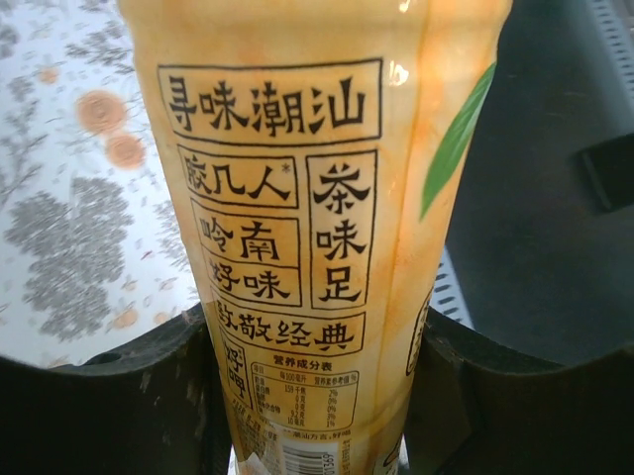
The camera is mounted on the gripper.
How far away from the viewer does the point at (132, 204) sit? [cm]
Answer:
32.4 centimetres.
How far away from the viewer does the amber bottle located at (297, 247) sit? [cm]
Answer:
6.4 centimetres.
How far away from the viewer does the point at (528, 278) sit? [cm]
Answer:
40.6 centimetres.
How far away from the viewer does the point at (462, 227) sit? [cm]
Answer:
39.9 centimetres.
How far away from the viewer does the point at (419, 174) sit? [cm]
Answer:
6.2 centimetres.
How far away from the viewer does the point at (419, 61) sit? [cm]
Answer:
5.2 centimetres.
